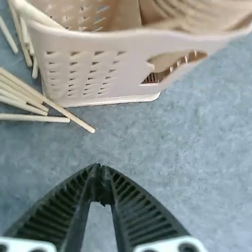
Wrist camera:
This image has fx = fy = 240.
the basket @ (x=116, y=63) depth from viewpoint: 0.171 m.
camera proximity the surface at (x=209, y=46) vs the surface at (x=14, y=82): The surface at (x=209, y=46).
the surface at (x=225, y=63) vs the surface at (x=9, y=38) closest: The surface at (x=9, y=38).
